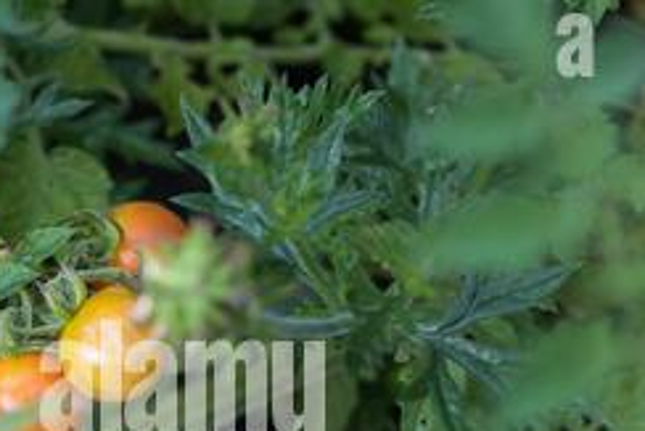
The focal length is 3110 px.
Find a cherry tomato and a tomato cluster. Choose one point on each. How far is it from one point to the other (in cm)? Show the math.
Cherry tomato: pixel (107, 347), depth ≈ 81.4 cm
Tomato cluster: pixel (72, 355), depth ≈ 82.3 cm
Difference in the image plane ≈ 0.9 cm
Depth difference = 82.3 − 81.4 = 0.9 cm
Distance = √(difference in the image plane² + depth difference²) = √(0.9² + 0.9²) = 1.3 cm
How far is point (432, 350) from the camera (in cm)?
84.7
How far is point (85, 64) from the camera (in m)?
1.040
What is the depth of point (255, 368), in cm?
90.4
